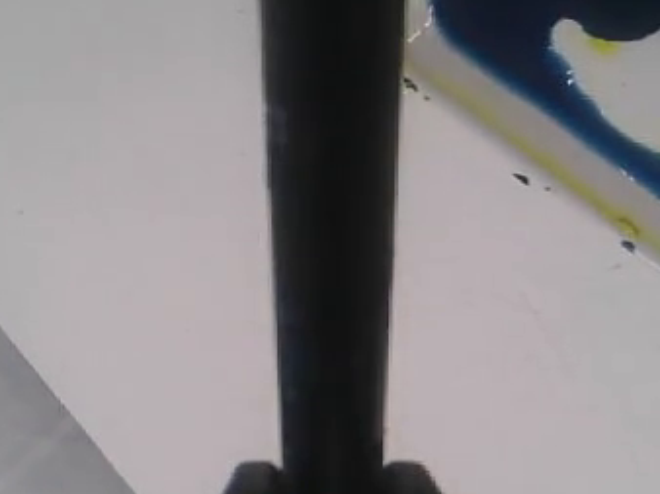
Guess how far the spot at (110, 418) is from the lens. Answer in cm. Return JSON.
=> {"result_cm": 53.8}
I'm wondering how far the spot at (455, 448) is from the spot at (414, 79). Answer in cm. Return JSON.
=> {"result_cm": 18.7}
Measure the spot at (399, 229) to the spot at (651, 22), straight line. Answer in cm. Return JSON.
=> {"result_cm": 11.6}
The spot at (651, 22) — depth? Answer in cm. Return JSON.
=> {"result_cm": 22.9}
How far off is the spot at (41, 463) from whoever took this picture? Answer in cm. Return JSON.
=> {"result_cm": 61.2}
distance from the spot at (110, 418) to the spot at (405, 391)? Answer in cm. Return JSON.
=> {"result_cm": 22.3}
